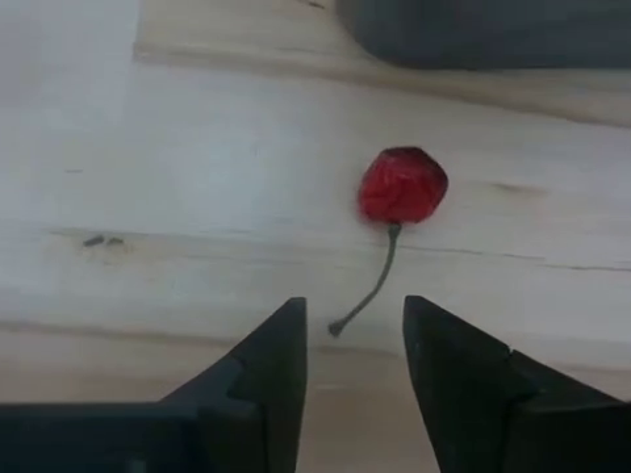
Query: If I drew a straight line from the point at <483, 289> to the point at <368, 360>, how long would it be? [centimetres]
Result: 4.0 centimetres
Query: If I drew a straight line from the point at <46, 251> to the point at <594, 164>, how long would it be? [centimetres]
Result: 16.4 centimetres
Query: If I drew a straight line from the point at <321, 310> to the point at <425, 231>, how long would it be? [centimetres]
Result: 3.8 centimetres
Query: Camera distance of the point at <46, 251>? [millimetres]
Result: 115 millimetres
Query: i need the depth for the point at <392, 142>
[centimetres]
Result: 12.8 centimetres
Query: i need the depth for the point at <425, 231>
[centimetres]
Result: 12.5 centimetres
